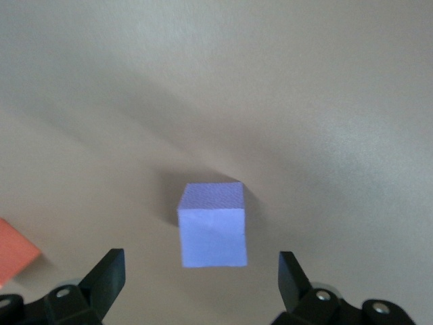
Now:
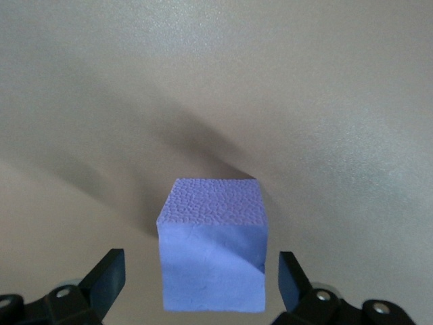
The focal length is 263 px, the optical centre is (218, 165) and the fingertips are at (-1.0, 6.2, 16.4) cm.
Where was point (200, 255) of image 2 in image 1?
[204, 229]
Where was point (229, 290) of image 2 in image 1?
[223, 251]
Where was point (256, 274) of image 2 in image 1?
[239, 240]
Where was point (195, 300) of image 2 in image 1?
[203, 259]
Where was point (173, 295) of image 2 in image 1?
[189, 256]
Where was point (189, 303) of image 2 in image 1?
[199, 261]
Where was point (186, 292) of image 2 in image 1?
[197, 254]
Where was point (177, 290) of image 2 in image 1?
[191, 253]
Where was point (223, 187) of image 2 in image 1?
[218, 187]
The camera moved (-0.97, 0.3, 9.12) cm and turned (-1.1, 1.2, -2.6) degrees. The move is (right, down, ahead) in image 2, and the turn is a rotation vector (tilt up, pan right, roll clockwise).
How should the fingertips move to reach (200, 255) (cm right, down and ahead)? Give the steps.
In image 1: (204, 229)
Lens distortion: small
Without the rotation = (204, 229) rotated by (1.1, -1.2, 2.6) degrees = (196, 223)
Shift in y = 223 - 255 = -32 px
Pixels from centre = 223 - 165 = 58 px
Depth = (focal length * move down - pixels from centre * move ahead) / shift = (263 * 0.3 - 58 * 9.12) / (-32) = (78.9 - 528.96) / (-32) = -450.06 / (-32) = 14.1 cm
Right of the camera = (x - centre x) * depth / focal length = (200 - 218) * 14.1 / 263 = -1.0 cm
Down from the camera = (y - centre y) * depth / focal length = (255 - 165) * 14.1 / 263 = 4.8 cm
From the fingertips = (right, down, depth) - fingertips = (-1.0, 4.8, 14.1) - (-1.0, 6.2, 16.4) = (0.0, -1.4, -2.3) cm
Between the fingers? maybe
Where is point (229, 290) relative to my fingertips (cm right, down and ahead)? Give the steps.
In image 1: (223, 251)
Lens distortion: small
Without the rotation = (223, 251) rotated by (1.1, -1.2, 2.6) degrees = (214, 245)
Shift in y = 245 - 290 = -45 px
Pixels from centre = 245 - 165 = 80 px
Depth = (focal length * move down - pixels from centre * move ahead) / shift = (263 * 0.3 - 80 * 9.12) / (-45) = (78.9 - 729.6) / (-45) = -650.7 / (-45) = 14.5 cm
Right of the camera = (x - centre x) * depth / focal length = (229 - 218) * 14.5 / 263 = 0.6 cm
Down from the camera = (y - centre y) * depth / focal length = (290 - 165) * 14.5 / 263 = 6.9 cm
From the fingertips = (right, down, depth) - fingertips = (0.6, 6.9, 14.5) - (-1.0, 6.2, 16.4) = (1.6, 0.7, -1.9) cm
Between the fingers? yes
